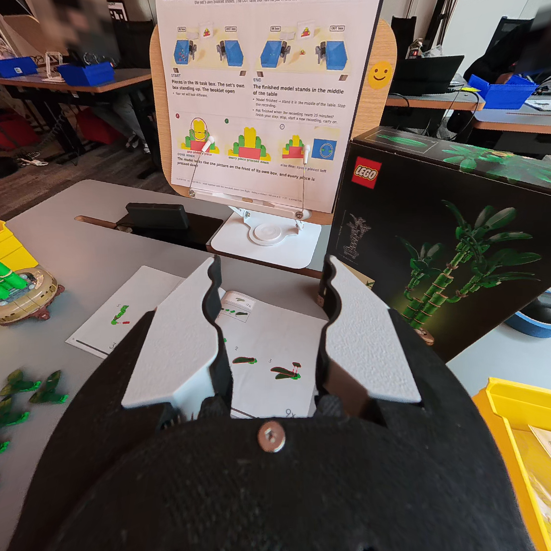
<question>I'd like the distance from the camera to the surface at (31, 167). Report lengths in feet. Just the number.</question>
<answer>7.9</answer>
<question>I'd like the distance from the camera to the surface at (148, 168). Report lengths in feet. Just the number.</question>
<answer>7.7</answer>
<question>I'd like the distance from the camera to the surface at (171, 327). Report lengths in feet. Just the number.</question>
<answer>0.3</answer>
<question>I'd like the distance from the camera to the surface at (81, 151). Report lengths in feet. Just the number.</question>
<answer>8.4</answer>
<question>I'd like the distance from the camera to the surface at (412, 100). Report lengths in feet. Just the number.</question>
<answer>3.6</answer>
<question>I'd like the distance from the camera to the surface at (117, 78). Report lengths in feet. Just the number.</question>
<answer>5.8</answer>
